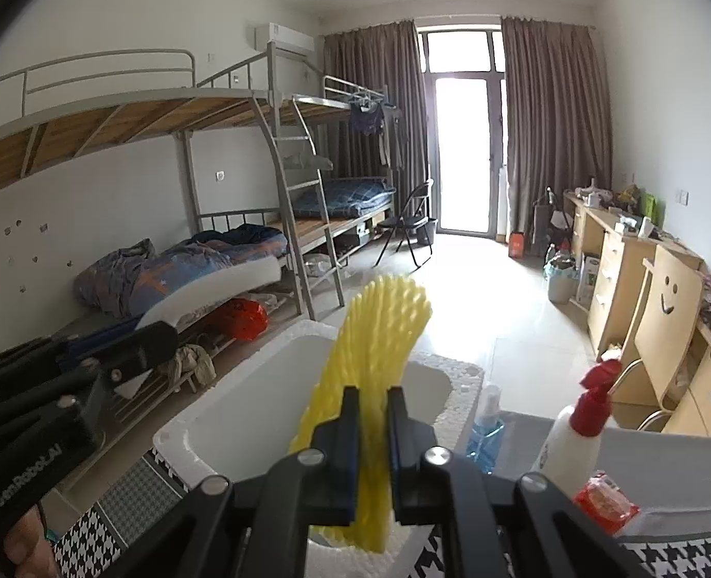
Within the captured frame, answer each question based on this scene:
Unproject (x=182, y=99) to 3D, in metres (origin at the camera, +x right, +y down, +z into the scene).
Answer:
(-0.836, -0.924, 1.146)

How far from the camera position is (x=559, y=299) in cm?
204.9

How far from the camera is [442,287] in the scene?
2442 millimetres

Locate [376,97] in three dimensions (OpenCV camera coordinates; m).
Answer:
(0.193, -1.994, 2.840)

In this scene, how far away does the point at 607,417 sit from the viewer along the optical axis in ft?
0.473

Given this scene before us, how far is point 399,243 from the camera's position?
3.412m

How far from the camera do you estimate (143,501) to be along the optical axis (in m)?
0.252

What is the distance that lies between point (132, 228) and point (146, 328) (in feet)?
7.720

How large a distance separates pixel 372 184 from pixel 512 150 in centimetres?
164.8

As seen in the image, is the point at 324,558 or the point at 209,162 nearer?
the point at 324,558

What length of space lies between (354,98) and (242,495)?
9.772ft

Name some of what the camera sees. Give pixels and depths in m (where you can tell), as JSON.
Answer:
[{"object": "white styrofoam box", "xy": [248, 427], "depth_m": 0.231}, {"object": "blue bottle", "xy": [487, 427], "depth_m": 0.237}, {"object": "black-and-white houndstooth cloth", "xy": [701, 556]}, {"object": "yellow foam net sleeve", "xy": [382, 335]}, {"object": "red packet", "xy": [603, 505], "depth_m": 0.180}, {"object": "chair", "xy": [665, 319]}]

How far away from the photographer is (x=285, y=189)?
165.8 cm

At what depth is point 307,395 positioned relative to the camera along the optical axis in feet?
0.948

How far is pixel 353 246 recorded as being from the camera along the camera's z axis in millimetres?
3139

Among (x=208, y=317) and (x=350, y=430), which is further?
(x=208, y=317)

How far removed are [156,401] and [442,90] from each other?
3938mm

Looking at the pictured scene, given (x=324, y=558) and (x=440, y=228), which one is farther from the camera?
(x=440, y=228)
